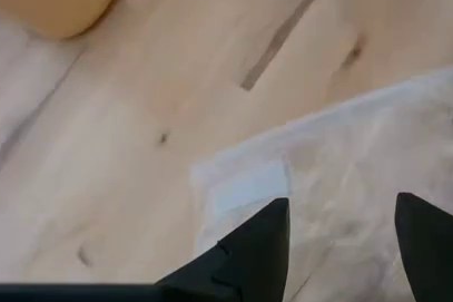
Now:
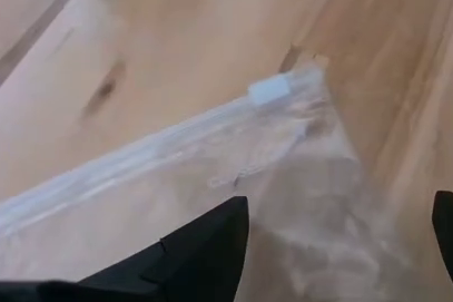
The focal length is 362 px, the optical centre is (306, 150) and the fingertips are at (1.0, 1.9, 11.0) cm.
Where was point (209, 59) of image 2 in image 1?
[432, 35]
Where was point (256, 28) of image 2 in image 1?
out of view
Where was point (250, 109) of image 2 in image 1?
out of view
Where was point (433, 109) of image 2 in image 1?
out of view
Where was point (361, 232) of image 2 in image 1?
out of view
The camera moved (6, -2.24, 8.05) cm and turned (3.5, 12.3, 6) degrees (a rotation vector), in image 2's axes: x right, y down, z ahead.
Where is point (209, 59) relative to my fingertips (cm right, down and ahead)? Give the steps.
In image 1: (432, 35)
Lens distortion: small
Without the rotation = (432, 35) rotated by (-3.5, -12.3, -6) degrees = (338, 56)
Shift in x = 338 − 209 = 129 px
Pixels from centre = 338 − 306 = 32 px
Depth = (focal length × move right − pixels from centre × move ahead) ÷ shift = (362 × 6 − 32 × 8.05) ÷ 129 = (2172 − 257.6) ÷ 129 = 1914.4 ÷ 129 = 14.8 cm
Right of the camera = (x − centre x) × depth ÷ focal length = (209 − 306) × 14.8 ÷ 362 = -4.0 cm
Down from the camera = (y − centre y) × depth ÷ focal length = (59 − 150) × 14.8 ÷ 362 = -3.7 cm
Offset = (right, down, depth) − fingertips = (-4.0, -3.7, 14.8) − (1.0, 1.9, 11.0) = (-5.0, -5.6, 3.8) cm
Would closing now pinch that exact spot? no
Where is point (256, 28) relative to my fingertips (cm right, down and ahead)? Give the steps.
In image 1: out of view, so can't triangulate
Depth by eye ≈ 15.1 cm
Right of the camera = (x − centre x) × depth ÷ focal length = (256 − 306) × 15.1 ÷ 362 = -2.1 cm
Down from the camera = (y − centre y) × depth ÷ focal length = (28 − 150) × 15.1 ÷ 362 = -5.1 cm
Offset = (right, down, depth) − fingertips = (-2.1, -5.1, 15.1) − (1.0, 1.9, 11.0) = (-3.1, -7.0, 4.1) cm
Would closing now pinch that exact spot? no
